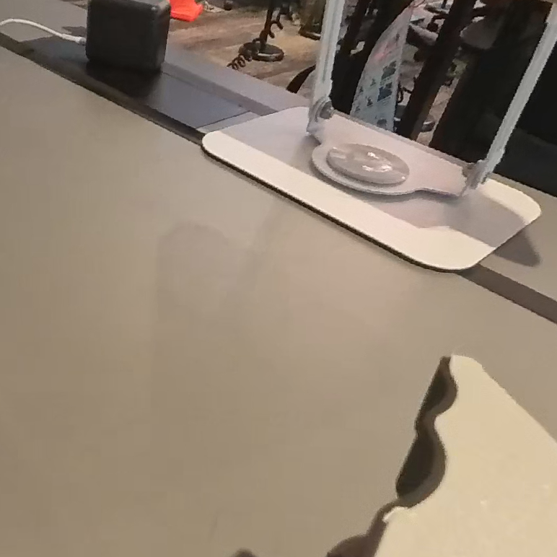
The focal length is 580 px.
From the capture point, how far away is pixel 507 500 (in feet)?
0.293

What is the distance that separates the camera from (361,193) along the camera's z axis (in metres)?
0.478

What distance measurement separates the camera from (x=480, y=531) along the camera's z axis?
0.083m

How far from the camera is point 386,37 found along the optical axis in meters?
1.808

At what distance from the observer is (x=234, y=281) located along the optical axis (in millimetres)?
350

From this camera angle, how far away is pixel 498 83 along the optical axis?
1141 millimetres

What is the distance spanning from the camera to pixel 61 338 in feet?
0.891

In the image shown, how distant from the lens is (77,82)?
55.2 cm

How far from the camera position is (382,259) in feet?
1.347
